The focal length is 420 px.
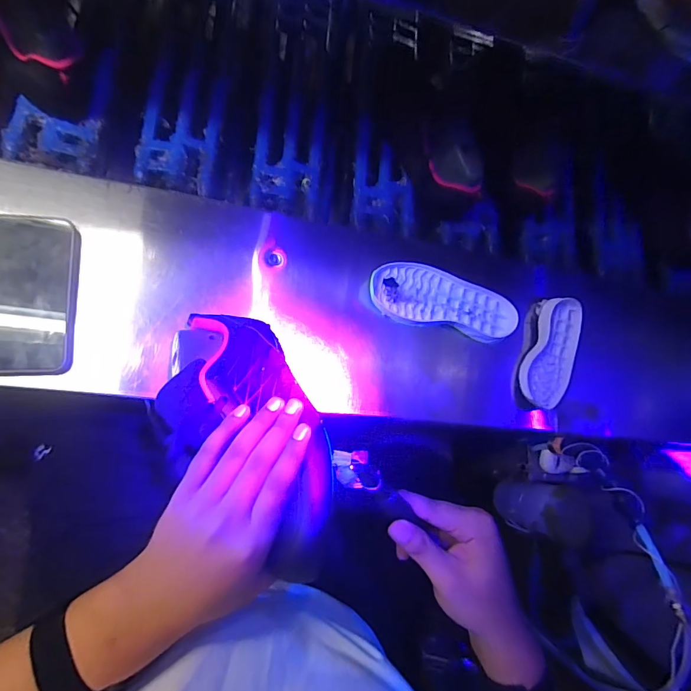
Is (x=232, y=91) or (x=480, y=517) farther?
(x=232, y=91)

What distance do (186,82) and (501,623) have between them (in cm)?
71.5

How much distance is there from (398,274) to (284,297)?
0.164 m

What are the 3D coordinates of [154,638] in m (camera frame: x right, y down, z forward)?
(-0.128, 0.196, 0.280)

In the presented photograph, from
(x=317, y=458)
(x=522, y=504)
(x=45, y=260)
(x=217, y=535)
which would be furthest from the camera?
(x=522, y=504)

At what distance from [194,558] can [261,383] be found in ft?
0.448

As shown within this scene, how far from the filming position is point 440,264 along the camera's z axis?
63.8 cm

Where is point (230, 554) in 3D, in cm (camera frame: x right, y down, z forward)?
(-7.5, 13.6, 27.1)

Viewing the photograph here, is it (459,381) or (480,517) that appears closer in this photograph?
(480,517)

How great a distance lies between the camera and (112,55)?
55.4cm

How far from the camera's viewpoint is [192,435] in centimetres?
32.7

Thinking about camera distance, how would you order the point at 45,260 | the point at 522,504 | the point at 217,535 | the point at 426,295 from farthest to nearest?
the point at 522,504
the point at 426,295
the point at 45,260
the point at 217,535

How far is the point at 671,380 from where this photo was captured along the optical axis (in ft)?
3.534

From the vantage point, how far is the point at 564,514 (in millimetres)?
581

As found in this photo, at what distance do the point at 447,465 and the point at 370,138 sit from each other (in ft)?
1.761

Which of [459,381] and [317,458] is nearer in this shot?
[317,458]

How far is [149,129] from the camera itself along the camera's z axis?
1.785 ft

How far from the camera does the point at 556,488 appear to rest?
0.597m

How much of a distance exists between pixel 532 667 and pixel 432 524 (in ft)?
0.440

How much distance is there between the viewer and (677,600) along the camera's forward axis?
37.8 centimetres

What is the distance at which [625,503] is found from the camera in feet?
1.475

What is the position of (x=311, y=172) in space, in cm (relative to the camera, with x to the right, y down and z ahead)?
(-4.8, -24.6, 59.6)

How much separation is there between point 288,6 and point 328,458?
697 mm
